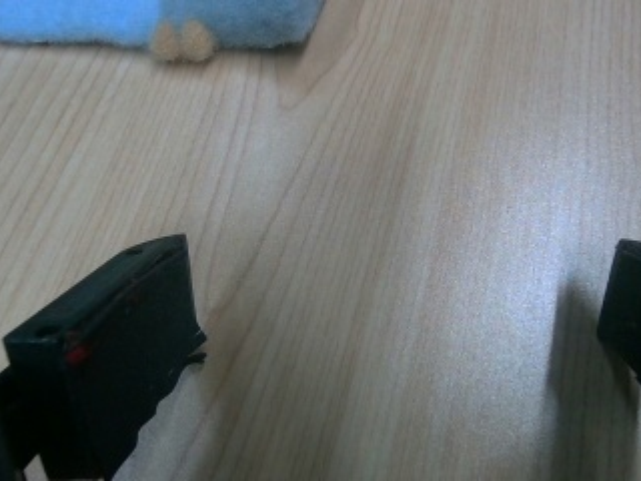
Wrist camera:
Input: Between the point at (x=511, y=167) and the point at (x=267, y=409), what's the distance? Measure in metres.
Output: 0.083m
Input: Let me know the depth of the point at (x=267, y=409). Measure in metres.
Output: 0.094m
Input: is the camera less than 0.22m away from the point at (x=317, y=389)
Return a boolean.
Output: true
